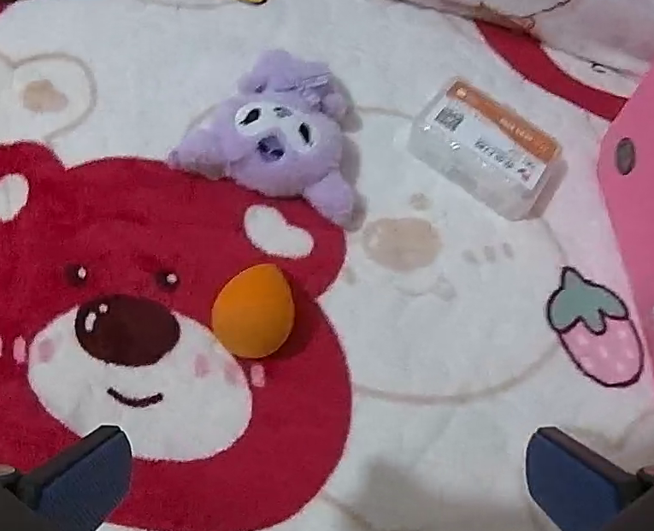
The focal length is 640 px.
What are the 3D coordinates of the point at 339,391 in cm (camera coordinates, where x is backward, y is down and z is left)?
(-32.4, 6.4, -0.7)

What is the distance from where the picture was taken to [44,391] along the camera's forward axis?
29.0cm

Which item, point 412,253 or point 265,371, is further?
point 412,253

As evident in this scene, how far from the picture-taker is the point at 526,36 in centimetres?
48.6

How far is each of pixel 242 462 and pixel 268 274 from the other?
0.311ft

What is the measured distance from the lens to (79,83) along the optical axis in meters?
0.386

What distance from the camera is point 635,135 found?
38.2 centimetres

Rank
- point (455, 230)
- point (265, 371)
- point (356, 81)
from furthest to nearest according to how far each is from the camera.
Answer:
point (356, 81), point (455, 230), point (265, 371)

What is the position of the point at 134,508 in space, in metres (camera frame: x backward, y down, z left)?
(-0.271, 0.112, 0.089)

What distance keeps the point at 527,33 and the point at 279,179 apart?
0.882 ft

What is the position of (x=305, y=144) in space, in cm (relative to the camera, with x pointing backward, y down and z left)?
(-35.6, -6.8, 1.2)

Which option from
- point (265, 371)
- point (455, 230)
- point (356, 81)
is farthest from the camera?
point (356, 81)

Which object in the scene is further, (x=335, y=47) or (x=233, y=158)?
(x=335, y=47)

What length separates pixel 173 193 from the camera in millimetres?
359

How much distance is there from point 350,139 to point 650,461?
0.271 meters

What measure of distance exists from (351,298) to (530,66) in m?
0.256

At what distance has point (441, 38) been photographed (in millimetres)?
463

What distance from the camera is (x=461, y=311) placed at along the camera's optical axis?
0.361 meters

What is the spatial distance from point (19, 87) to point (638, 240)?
41.7 cm

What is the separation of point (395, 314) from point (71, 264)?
180mm

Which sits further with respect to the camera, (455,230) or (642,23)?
(642,23)

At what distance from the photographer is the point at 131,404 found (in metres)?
0.299

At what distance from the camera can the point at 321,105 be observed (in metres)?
0.380
